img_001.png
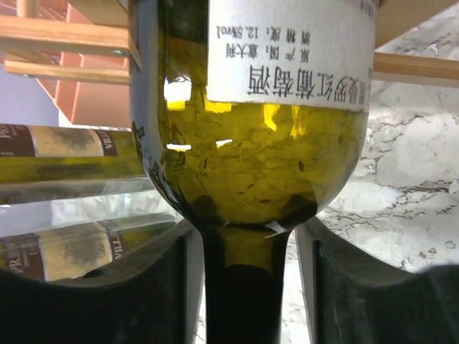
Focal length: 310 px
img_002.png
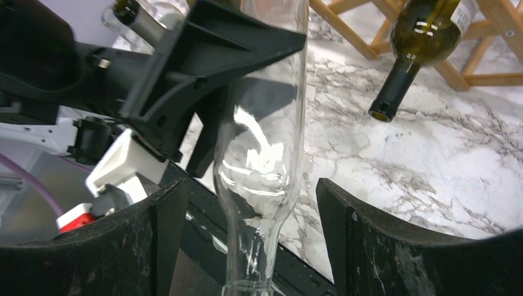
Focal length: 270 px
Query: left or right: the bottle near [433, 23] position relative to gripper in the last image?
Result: right
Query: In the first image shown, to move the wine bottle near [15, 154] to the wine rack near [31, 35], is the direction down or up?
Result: up
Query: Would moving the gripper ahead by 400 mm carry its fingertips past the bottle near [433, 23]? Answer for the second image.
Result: yep
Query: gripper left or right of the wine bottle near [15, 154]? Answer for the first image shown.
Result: right
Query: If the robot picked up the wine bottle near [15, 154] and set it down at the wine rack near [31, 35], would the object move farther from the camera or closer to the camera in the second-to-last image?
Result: closer
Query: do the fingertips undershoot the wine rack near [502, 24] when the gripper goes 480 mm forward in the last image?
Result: nope
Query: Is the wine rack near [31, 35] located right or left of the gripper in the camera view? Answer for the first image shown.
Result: left
